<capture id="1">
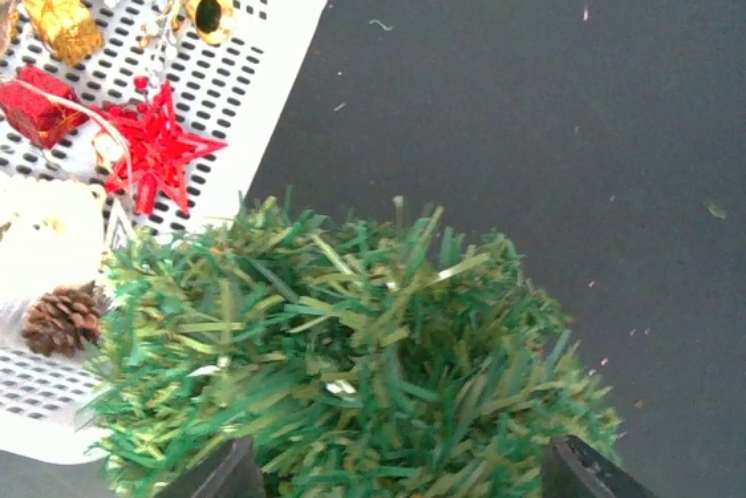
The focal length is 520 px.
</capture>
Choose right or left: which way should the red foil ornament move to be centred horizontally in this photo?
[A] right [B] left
A
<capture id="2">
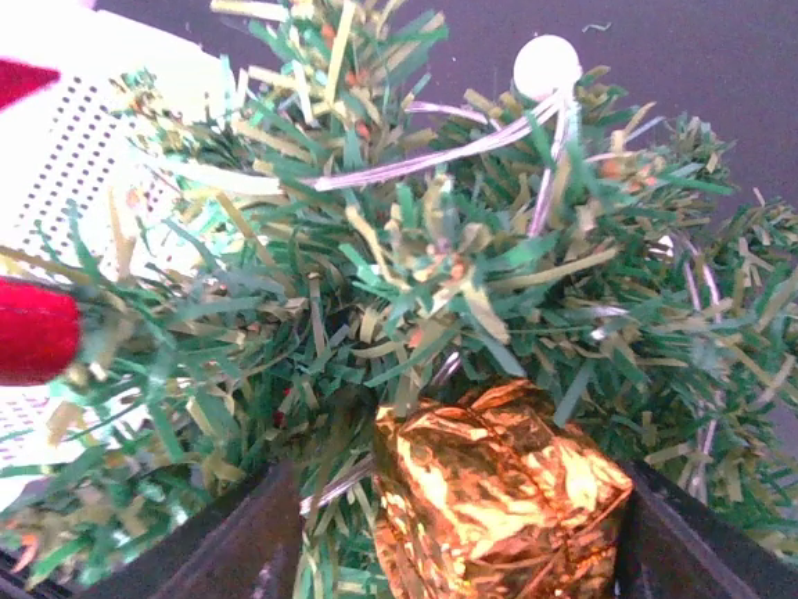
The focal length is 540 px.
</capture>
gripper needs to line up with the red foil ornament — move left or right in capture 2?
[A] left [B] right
A
